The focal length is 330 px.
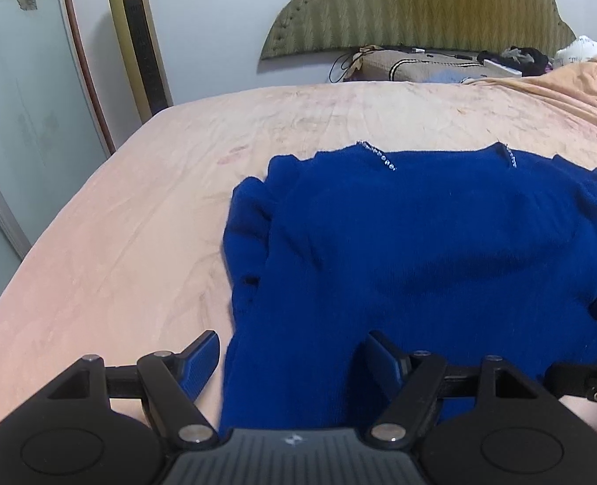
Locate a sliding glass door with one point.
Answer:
(2, 111)

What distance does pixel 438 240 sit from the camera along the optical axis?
0.21m

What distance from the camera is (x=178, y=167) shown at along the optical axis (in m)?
0.38

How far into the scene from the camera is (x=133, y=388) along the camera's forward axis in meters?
0.08

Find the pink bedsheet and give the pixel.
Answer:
(121, 229)

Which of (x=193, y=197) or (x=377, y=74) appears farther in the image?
(x=377, y=74)

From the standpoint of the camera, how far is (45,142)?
76.0cm

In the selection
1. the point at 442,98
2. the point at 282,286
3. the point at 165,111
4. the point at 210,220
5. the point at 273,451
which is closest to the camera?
the point at 273,451

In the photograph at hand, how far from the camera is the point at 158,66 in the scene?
1.15 metres

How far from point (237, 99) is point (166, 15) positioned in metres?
0.93

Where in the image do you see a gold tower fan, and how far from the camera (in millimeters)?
[141,41], 1048 millimeters

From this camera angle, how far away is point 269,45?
3.915ft

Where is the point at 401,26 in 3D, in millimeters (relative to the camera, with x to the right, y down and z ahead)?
(447, -950, 1155)

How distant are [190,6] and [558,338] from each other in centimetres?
151.7

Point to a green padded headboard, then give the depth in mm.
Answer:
(420, 10), 1100 mm

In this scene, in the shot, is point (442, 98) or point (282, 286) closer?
point (282, 286)

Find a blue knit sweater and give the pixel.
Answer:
(428, 238)

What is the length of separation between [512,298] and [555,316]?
35 millimetres

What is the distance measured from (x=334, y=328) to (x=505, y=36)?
1.75 m

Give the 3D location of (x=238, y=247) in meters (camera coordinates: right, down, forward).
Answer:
(-0.042, 0.003, 0.229)

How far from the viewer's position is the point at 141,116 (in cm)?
125.6

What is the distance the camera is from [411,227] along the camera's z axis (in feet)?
0.70
